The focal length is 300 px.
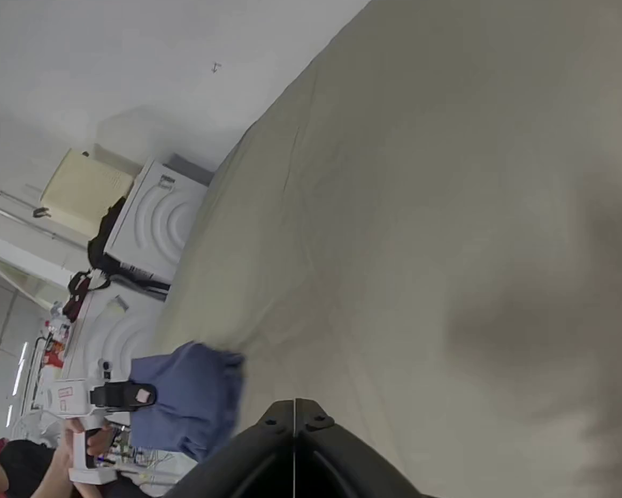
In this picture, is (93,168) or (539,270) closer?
(539,270)

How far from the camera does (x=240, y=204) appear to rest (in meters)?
0.748

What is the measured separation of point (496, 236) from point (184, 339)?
708mm

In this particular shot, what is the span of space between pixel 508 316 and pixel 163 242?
137.8cm

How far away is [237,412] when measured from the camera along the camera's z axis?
36.0 cm

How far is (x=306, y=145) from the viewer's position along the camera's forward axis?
546mm

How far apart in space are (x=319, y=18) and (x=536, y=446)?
1118 millimetres

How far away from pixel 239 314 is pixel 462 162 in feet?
1.279

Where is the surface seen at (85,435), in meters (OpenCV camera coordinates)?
(-0.359, 0.292, 0.331)

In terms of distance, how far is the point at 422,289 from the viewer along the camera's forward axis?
0.731 feet

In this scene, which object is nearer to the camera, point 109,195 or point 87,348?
point 87,348

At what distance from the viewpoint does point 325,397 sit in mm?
252

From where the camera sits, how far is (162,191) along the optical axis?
135.1 cm

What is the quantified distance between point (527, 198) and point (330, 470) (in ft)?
0.675

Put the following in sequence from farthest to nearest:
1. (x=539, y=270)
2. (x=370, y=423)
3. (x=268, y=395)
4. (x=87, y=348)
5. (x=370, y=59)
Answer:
(x=87, y=348)
(x=370, y=59)
(x=268, y=395)
(x=370, y=423)
(x=539, y=270)

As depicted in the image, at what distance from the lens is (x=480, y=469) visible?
0.126m

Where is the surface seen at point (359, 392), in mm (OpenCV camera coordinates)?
(41, 115, 226)

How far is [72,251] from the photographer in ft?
5.702

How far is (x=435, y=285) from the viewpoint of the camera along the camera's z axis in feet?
0.707

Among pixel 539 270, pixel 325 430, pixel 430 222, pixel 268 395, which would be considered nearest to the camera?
pixel 325 430

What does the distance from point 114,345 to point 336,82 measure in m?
1.195

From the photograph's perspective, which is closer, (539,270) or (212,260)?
(539,270)

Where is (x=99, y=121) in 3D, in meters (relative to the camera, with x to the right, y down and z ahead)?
(-1.127, -0.724, 1.293)
